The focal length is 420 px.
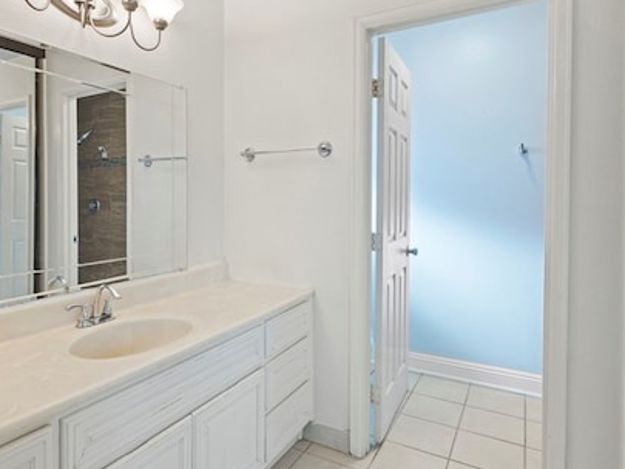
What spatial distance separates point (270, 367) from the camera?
5.86ft

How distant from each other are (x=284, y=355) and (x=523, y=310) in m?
1.65

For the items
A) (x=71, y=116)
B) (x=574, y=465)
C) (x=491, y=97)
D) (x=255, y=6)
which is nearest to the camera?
(x=71, y=116)

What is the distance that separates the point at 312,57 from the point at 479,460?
204 centimetres

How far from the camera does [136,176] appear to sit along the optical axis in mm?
1782

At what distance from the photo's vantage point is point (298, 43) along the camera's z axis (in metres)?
2.04

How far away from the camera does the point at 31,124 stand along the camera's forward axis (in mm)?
1359

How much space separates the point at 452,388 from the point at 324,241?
145cm

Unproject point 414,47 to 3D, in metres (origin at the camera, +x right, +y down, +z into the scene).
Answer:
(0.67, -1.27, 2.86)

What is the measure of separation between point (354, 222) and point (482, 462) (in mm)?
1231

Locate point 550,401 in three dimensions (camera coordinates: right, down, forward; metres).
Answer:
(0.86, 0.61, 1.74)

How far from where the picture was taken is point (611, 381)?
1.68 metres

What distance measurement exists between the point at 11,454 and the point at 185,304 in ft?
3.15

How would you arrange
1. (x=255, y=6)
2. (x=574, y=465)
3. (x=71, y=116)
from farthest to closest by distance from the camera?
(x=255, y=6) > (x=574, y=465) > (x=71, y=116)

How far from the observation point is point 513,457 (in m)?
2.18

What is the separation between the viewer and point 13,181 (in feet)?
4.38

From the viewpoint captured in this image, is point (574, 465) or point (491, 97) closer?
point (574, 465)

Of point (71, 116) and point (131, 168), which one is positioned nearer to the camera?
point (71, 116)

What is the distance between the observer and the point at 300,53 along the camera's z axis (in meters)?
2.04

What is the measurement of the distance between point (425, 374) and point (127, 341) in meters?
2.13

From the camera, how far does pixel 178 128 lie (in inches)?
77.3

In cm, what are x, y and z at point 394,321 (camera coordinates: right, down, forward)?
(42, 46, 240)
